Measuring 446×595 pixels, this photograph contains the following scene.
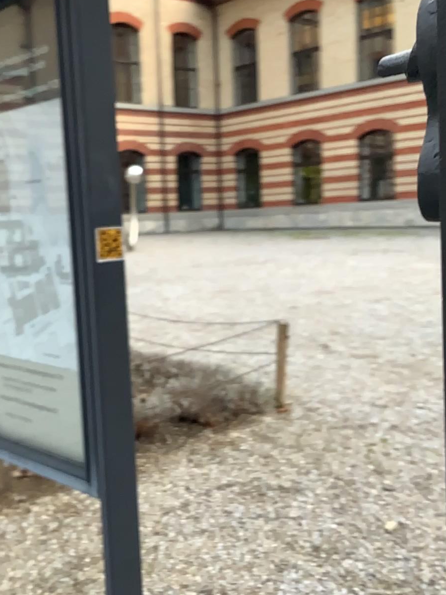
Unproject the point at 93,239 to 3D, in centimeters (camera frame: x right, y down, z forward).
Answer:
(-26, -12, 159)

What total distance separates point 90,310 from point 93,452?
0.31 meters

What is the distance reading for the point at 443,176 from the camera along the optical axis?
0.40m

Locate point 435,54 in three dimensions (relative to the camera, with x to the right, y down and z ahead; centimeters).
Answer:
(11, -12, 41)

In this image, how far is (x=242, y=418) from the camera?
4978 mm

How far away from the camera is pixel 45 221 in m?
1.76

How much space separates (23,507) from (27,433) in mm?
1948

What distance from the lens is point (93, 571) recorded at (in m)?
3.07

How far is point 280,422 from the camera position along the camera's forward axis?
4.93m

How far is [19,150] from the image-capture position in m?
1.82

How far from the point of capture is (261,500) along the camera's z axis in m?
3.76

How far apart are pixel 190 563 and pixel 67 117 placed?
2.16m

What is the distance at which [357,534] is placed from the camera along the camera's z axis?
11.1ft

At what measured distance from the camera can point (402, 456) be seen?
169 inches

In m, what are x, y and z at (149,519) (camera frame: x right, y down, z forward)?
(-0.34, 1.02, 3.65)
